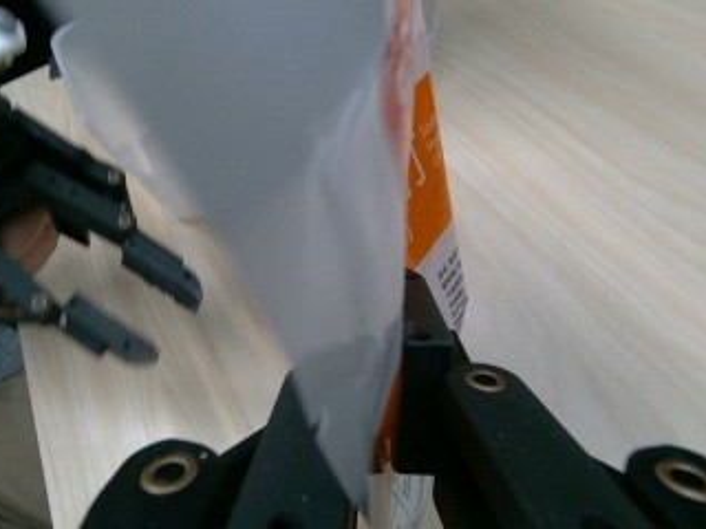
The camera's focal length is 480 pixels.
What's the range from the camera to the surface at (658, 325), in inches?
Answer: around 9.4 in
Give me the range from the camera to the surface at (530, 360). Answer in inches.
Answer: around 9.4 in
What's the camera depth reading for the surface at (614, 217), in inches?
Answer: around 10.9 in
Depth of the surface at (523, 139) from the viewer, in inches?
Answer: around 12.7 in
What distance separates the surface at (418, 318) from the surface at (601, 157), in inches?
Answer: around 10.7 in
What's the distance from my viewpoint to the surface at (601, 157), in inches?
Answer: around 12.0 in
The surface at (239, 375) vs the surface at (418, 318), which is nearer the lens?
Answer: the surface at (418, 318)
